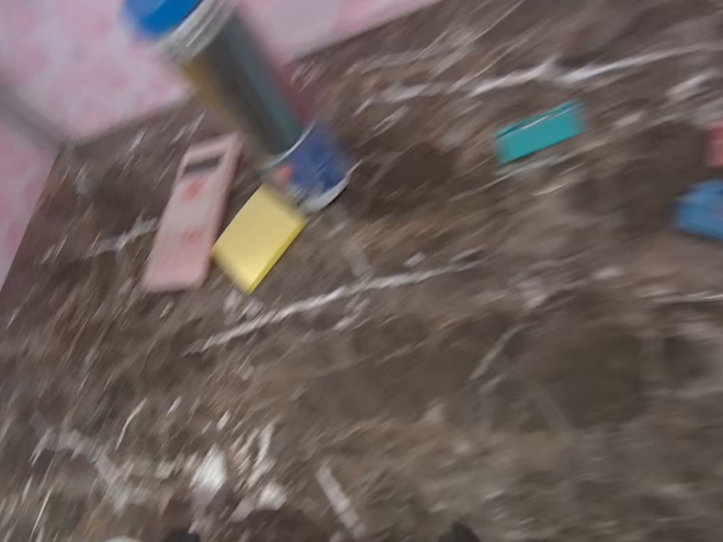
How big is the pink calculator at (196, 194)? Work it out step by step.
Actual size ≈ 16.8 cm
Opposite edges: (171, 290), (211, 141)
Size in pixels = √((211 − 171)² + (290 − 141)²) = 154 px
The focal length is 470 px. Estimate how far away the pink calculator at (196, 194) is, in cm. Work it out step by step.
Depth = focal length × actual size ÷ size in pixels = 470 × 16.8 ÷ 154 = 51.3 cm
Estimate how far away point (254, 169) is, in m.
0.51
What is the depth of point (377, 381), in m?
0.34
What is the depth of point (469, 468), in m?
0.28
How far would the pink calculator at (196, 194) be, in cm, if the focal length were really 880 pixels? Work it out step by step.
Depth = focal length × actual size ÷ size in pixels = 880 × 16.8 ÷ 154 = 96.0 cm
